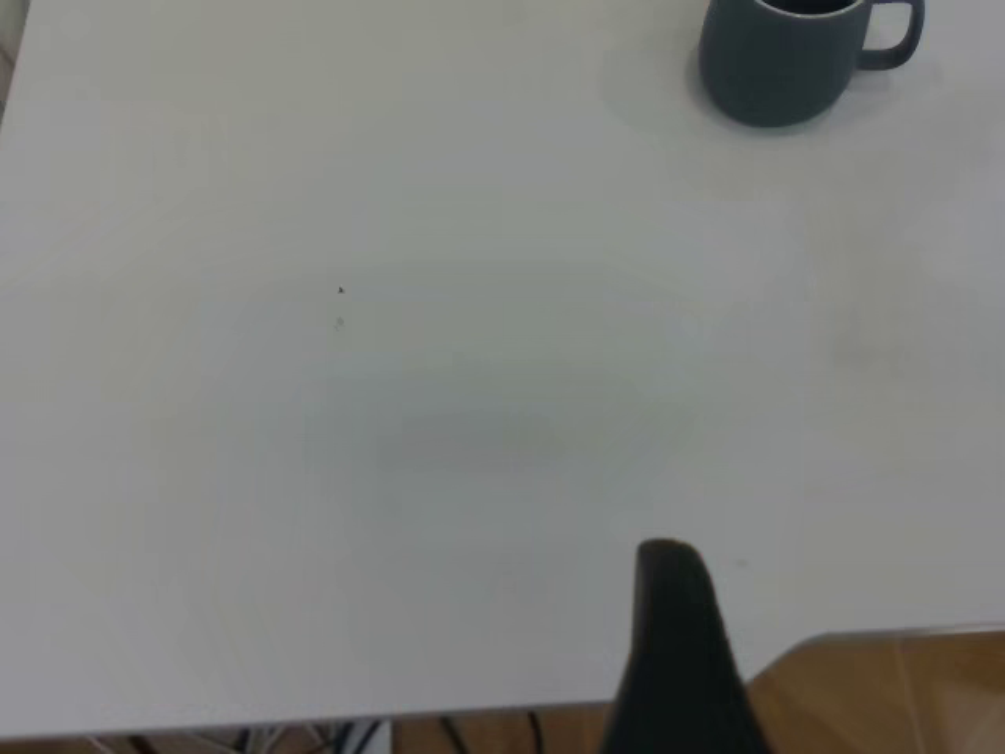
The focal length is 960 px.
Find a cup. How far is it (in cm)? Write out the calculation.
Pixel: (776, 58)
Opposite edges: (699, 62), (903, 62)
Span in pixels = 903 - 699 = 204 px
True span ≈ 12.7 cm
Distance = focal length · true span / span in pixels = 960 · 12.7 / 204 = 59.8 cm
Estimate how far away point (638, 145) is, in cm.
59.9
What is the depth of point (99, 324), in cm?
55.1
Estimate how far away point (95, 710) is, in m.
0.46
